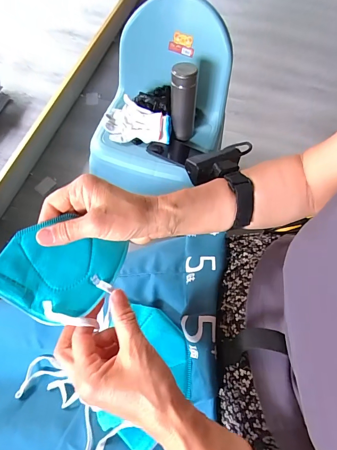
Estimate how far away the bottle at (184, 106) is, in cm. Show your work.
Edge pixels: (185, 62), (182, 141)
True size ≈ 20.6 cm
Size in the image = √((185 - 182)² + (141 - 62)²) = 79 px
Focal length ≈ 320 px
Depth = focal length · true size / size in the image = 320 · 20.6 / 79 = 83.4 cm
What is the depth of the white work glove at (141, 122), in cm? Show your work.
Edge pixels: (104, 125), (171, 125)
True size ≈ 18.3 cm
Size in the image = 171 - 104 = 67 px
Depth = focal length · true size / size in the image = 320 · 18.3 / 67 = 87.4 cm
